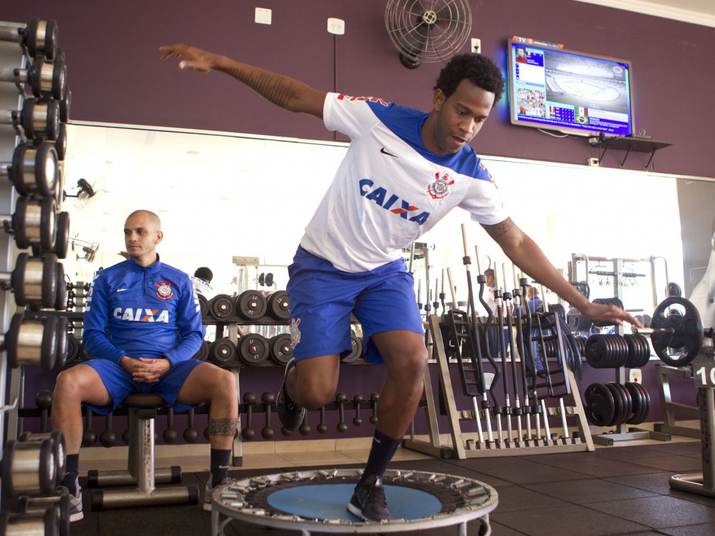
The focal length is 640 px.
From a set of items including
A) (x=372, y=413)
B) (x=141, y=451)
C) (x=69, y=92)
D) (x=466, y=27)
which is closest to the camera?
(x=69, y=92)

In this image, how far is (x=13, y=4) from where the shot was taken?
3982 millimetres

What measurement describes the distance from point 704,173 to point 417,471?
4.54 meters

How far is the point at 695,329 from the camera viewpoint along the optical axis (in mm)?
2850

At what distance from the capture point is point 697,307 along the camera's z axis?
550cm

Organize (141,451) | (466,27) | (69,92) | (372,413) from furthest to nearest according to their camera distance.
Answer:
(466,27) → (372,413) → (141,451) → (69,92)

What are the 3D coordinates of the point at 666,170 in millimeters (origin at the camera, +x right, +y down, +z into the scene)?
(2653, -842, 5557)

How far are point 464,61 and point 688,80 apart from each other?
4604mm

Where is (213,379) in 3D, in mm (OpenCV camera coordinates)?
(-561, 433, 2478)

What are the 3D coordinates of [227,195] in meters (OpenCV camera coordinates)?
(-0.87, -0.49, 4.28)

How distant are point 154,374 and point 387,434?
0.98 metres

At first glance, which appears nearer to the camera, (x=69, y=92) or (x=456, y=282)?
(x=69, y=92)

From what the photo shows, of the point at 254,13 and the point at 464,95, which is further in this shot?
the point at 254,13

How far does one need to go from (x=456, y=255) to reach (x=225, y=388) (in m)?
2.92

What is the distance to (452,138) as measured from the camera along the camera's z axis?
211cm

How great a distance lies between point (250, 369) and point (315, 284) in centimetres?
206

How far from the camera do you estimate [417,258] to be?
472cm

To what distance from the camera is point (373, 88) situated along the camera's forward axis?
4753 millimetres

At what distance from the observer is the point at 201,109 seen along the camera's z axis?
4.30 meters

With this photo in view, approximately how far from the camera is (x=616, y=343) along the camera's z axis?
4.50 m

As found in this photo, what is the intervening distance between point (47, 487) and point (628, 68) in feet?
18.1

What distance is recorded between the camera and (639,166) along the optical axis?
18.0 ft
